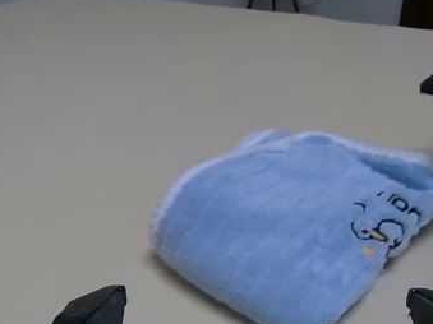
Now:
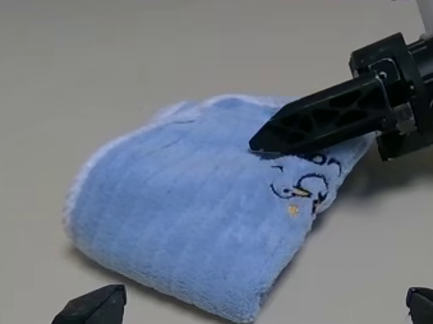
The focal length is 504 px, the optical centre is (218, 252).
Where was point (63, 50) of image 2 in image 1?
[145, 56]
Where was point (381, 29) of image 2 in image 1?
out of view
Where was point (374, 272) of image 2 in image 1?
out of view
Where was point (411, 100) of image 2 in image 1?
moved
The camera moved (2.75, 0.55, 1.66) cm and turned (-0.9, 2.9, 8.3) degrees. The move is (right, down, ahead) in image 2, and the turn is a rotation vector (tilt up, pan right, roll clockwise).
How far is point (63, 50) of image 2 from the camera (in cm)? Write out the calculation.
Same point in image 1: (145, 56)
Lens distortion: small
With the camera's turn undone = (145, 56) rotated by (0.9, -2.9, -8.3) degrees = (90, 60)
Parallax in x = 90 - 63 = 27 px
Pixels from centre = 90 - 218 = -128 px
Depth = (focal length * move right - pixels from centre * move ahead) / parallax = (504 * 2.75 - (-128) * 1.66) / 27 = (1386 - (-212.48)) / 27 = 1598.48 / 27 = 59.2 cm
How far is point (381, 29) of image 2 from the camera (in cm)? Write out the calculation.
Same point in image 1: out of view, so can't triangulate
Estimated depth: about 57.2 cm
